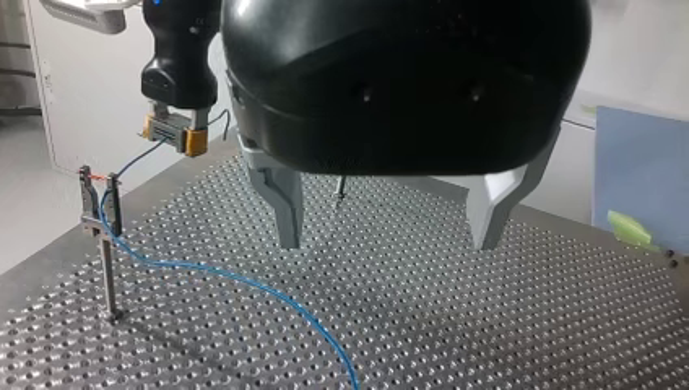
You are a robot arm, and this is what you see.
(1) Which has the larger distance to the camera, point (671, 109) or point (51, 73)?
a. point (51, 73)
b. point (671, 109)
Solution: a
(2) Which has the larger distance to the camera, point (31, 145) or point (603, 108)?
a. point (603, 108)
b. point (31, 145)
Solution: b
(3) Which has the larger distance to the camera, point (70, 134) or point (293, 254)?
a. point (293, 254)
b. point (70, 134)
Solution: b
(4) What is the direct line distance between point (51, 73) and point (528, 225)?
a. 92 centimeters
b. 164 centimeters
c. 293 centimeters
Solution: b
(5) Depth of point (528, 225) from the viewer?
a. 81 centimeters
b. 42 centimeters
Solution: a
(6) Between point (293, 254) and point (31, 145), how far is it?
a. 125 centimeters
b. 188 centimeters
Solution: b
